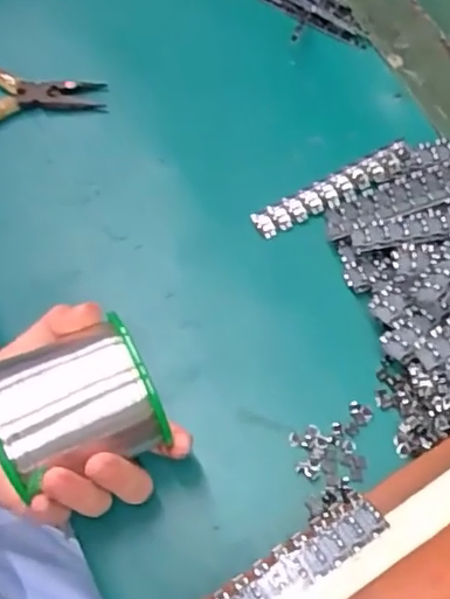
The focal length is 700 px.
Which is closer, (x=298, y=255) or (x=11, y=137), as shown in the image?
(x=298, y=255)

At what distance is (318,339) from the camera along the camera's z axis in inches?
15.83

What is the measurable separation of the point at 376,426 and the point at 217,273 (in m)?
0.135

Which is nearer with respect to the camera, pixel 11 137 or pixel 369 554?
pixel 369 554

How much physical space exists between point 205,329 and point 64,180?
0.138m

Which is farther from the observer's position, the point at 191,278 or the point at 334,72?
the point at 334,72

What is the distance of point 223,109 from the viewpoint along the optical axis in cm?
48.1

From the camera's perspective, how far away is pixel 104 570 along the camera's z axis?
36.1 centimetres

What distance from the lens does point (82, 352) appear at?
1.052ft

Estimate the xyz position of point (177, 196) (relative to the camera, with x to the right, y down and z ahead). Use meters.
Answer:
(-0.030, -0.063, 0.454)

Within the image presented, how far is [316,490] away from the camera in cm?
35.8

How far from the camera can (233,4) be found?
53.0cm

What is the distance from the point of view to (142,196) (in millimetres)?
454

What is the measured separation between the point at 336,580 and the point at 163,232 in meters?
0.236

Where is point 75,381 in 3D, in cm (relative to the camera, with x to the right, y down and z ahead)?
(-6.7, 3.7, 31.8)

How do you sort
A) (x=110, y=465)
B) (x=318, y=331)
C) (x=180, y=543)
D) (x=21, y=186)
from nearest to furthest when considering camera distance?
(x=110, y=465)
(x=180, y=543)
(x=318, y=331)
(x=21, y=186)

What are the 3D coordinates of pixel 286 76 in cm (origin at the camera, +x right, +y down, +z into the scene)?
(4.3, -15.0, 49.6)

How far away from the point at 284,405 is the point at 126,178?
0.183 m

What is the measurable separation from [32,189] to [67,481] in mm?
226

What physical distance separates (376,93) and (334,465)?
9.85 inches

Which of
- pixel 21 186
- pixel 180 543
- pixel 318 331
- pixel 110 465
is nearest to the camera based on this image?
pixel 110 465

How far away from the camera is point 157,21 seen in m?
0.551

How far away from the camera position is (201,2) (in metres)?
0.539
